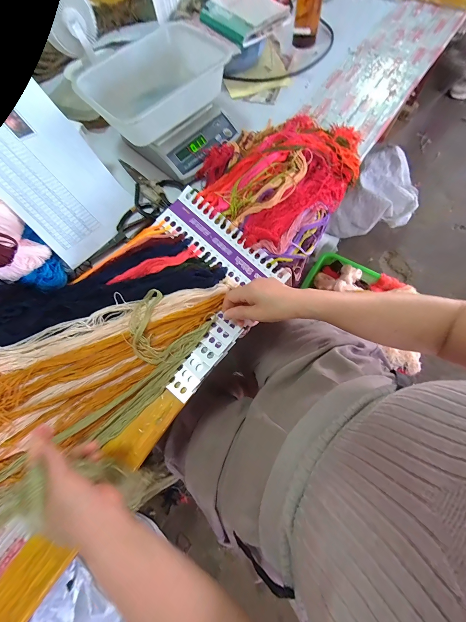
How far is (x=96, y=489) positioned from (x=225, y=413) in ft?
0.926

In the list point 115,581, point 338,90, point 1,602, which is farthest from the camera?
point 338,90

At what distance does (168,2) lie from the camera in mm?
641

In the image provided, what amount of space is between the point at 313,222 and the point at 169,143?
0.348 metres

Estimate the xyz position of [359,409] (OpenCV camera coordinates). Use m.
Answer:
(0.172, 0.134, 0.348)

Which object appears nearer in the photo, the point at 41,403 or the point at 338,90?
the point at 41,403

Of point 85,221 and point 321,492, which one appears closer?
point 321,492

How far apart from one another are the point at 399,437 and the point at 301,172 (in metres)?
0.476

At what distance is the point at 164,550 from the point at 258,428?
211mm

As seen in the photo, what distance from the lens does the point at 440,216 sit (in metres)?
1.228

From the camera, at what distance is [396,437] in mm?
241

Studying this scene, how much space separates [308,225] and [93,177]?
443mm

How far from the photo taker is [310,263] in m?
1.144

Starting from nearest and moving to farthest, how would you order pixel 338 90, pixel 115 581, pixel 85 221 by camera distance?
pixel 115 581, pixel 85 221, pixel 338 90

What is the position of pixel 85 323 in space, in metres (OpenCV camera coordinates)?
(-0.236, 0.021, 0.411)

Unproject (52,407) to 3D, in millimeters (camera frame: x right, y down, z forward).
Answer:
(-283, 151, 402)

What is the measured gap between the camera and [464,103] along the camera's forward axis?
4.924 feet

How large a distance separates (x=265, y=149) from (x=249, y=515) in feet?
2.078

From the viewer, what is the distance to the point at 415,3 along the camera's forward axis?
75.1cm

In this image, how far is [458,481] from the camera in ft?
0.595

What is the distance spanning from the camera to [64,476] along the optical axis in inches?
11.23

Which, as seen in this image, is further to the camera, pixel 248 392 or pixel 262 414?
pixel 248 392

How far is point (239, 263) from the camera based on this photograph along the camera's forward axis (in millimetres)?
457
